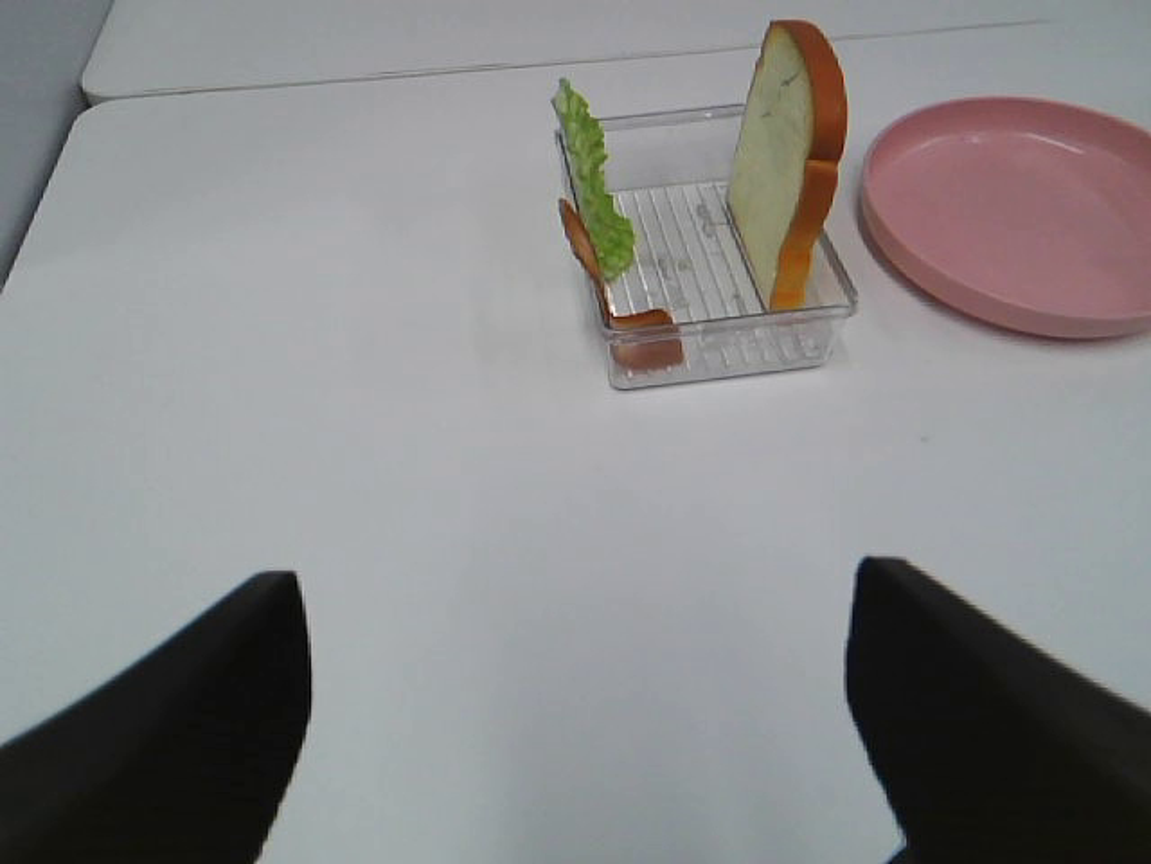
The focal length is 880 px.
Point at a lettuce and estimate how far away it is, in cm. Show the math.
Location: (614, 234)
Edge pixels: (561, 79), (621, 270)
Size in pixels = √((621 - 561)² + (270 - 79)²) = 200 px
Physical size ≈ 11.3 cm
Distance = focal length × physical size / size in pixels = 880 × 11.3 / 200 = 49.7 cm
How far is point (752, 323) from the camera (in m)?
0.45
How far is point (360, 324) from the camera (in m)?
0.51
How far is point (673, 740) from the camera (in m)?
0.36
